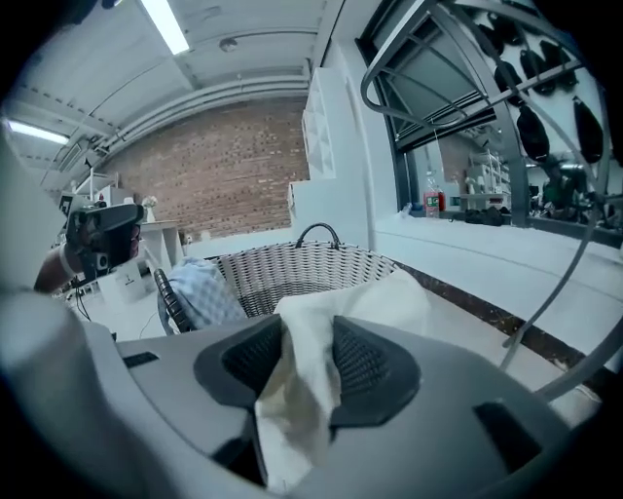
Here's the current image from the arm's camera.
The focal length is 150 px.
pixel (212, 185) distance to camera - 1.9 meters.
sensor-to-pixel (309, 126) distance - 1.6 meters.
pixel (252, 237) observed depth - 2.1 meters.
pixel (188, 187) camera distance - 1.8 meters.
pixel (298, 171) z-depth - 2.1 meters.
